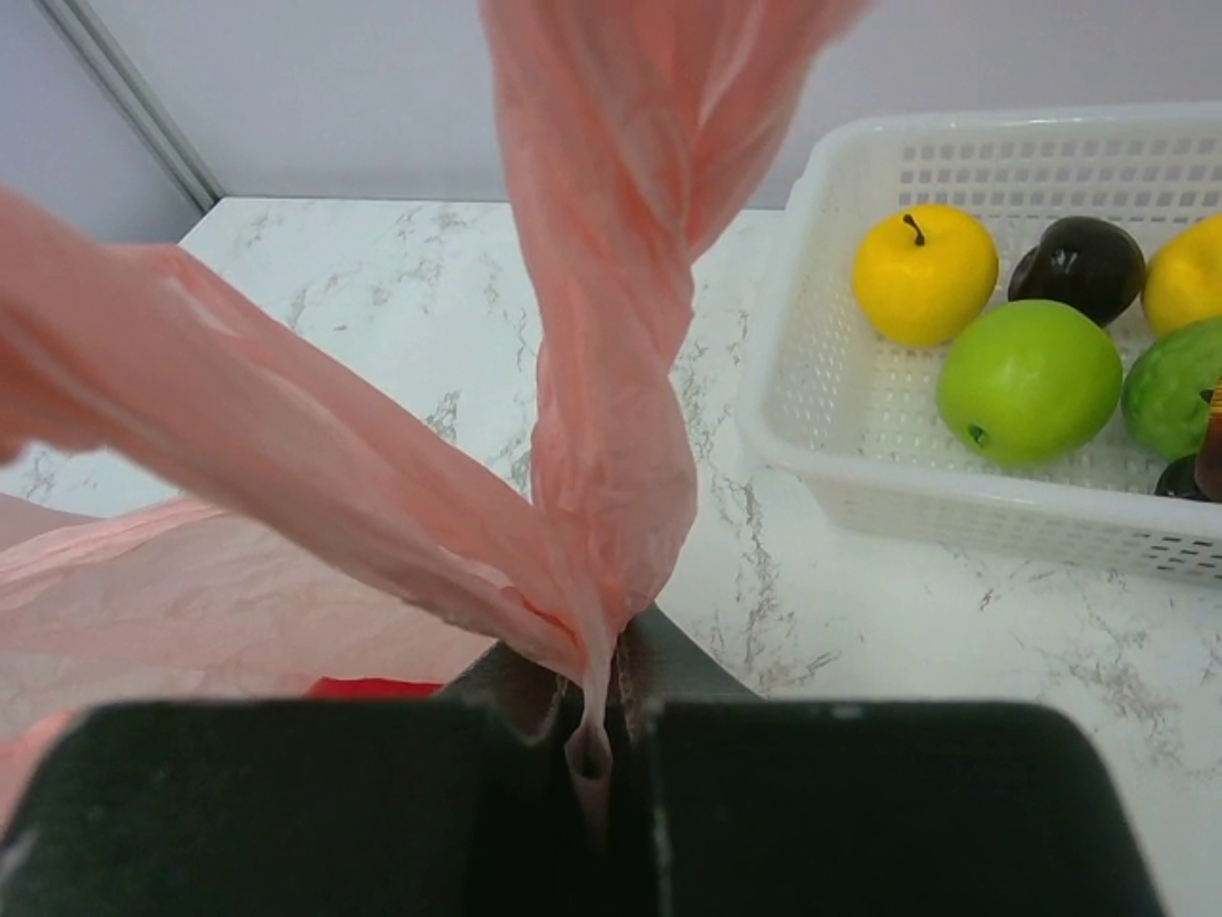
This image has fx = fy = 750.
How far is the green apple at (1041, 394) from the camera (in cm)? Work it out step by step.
Real size ≈ 7.7 cm
Opposite edges: (971, 324), (1087, 440)
Size in the image = √((1087 - 971)² + (440 - 324)²) = 164 px
Distance from the camera = focal length × real size / size in the image = 750 × 7.7 / 164 = 35.2 cm
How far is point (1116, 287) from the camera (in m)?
0.394
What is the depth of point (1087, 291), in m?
0.397
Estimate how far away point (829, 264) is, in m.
0.425
